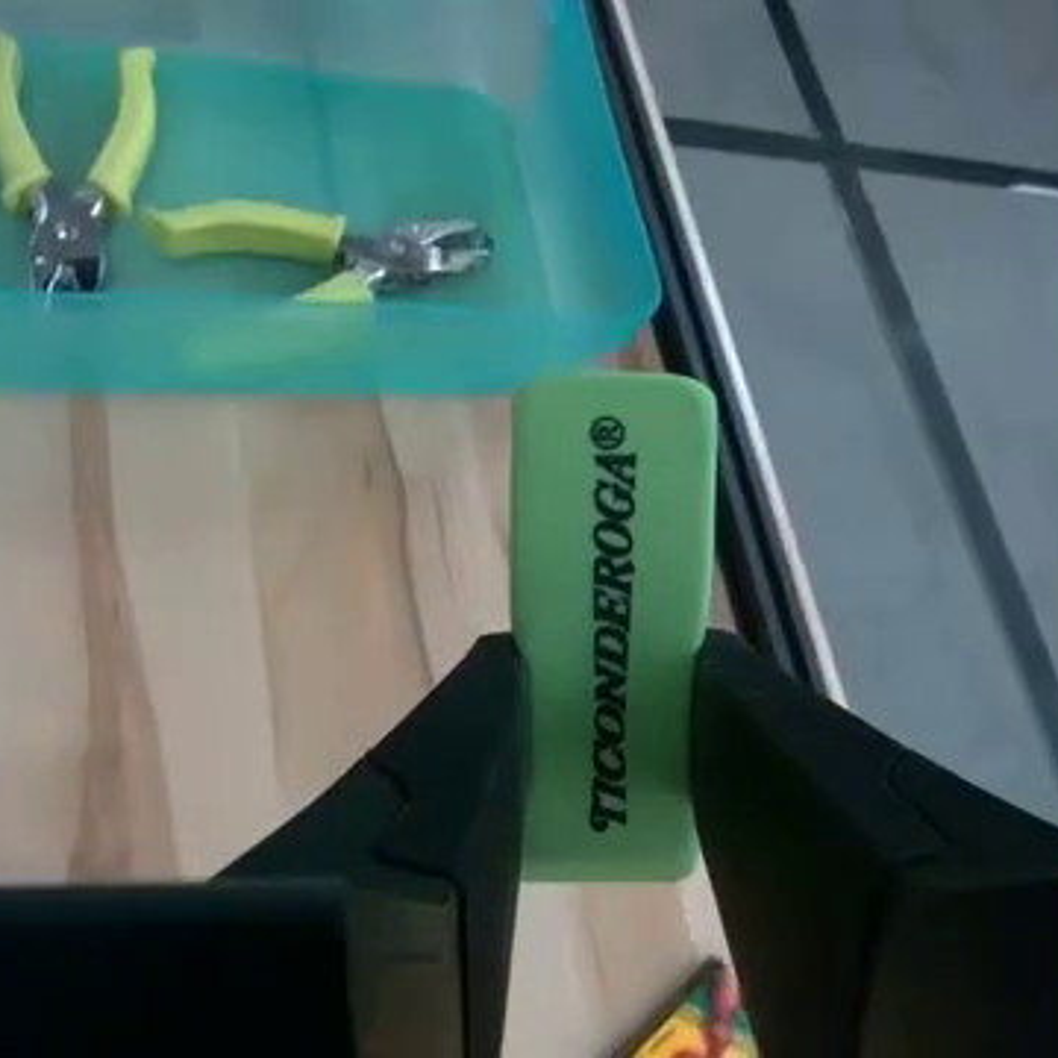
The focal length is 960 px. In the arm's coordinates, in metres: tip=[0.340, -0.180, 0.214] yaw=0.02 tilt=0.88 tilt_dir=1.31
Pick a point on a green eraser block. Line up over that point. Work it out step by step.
Green eraser block: at (612, 633)
Going straight down, the gripper lands at: (620, 686)
Offset right in the image ≈ -0.005 m
Offset up in the image ≈ 0.002 m
Image right, in the arm's axes = (cos(yaw), sin(yaw)) = (cos(0.02), sin(0.02)) = (1.000, 0.020)
Image up, in the arm's axes = (-sin(yaw), cos(yaw)) = (-0.020, 1.000)
Move = offset right · image right + offset up · image up = -0.005 · (1.000, 0.020) + 0.002 · (-0.020, 1.000) = (-0.005, 0.002) m
Goal = tip + move = (0.340, -0.180) + (-0.005, 0.002) = (0.335, -0.178) m
Length of the move = √((-0.005)² + 0.002²) = 0.005 m
Lined up before the move (within 0.02 m)? 0.005 < 0.02, so yes
